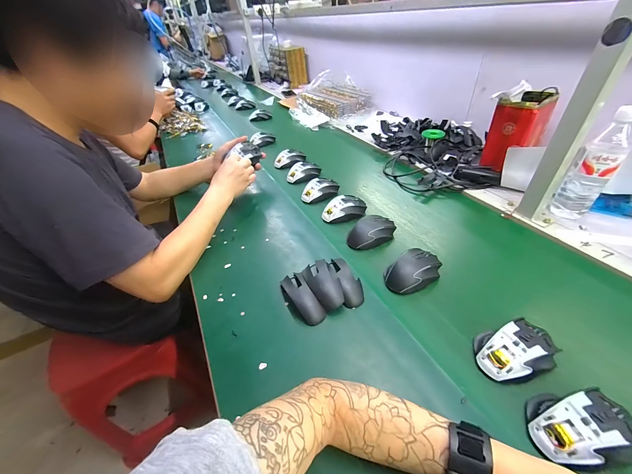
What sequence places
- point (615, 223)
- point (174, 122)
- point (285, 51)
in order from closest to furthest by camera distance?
point (615, 223)
point (174, 122)
point (285, 51)

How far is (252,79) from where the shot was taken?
6.324 ft

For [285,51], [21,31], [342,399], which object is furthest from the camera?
[285,51]

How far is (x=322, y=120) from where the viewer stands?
118.0cm

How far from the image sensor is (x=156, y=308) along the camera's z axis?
2.257 feet

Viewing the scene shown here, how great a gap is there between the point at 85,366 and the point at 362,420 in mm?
770

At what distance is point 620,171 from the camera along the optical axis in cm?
59.4

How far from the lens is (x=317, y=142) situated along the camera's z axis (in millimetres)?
1066

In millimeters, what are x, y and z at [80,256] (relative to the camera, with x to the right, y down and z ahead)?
(-399, 34, 450)

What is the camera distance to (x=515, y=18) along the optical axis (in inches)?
28.02

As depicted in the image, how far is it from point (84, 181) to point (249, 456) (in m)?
0.47

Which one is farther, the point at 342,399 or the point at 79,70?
the point at 79,70

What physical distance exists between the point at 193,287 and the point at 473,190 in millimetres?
721

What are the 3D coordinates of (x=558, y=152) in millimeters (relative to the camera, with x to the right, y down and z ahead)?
(459, -161, 504)

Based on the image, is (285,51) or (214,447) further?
(285,51)

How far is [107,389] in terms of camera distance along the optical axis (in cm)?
73.4

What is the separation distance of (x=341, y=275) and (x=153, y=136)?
3.837 ft

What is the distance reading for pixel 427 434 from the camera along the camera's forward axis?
26.6 cm

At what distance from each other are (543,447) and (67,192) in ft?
2.38

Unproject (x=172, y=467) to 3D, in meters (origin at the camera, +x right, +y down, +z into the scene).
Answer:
(-0.078, 0.126, 0.145)

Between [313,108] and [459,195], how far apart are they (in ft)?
2.70

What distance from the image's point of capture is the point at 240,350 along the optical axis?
0.43 meters
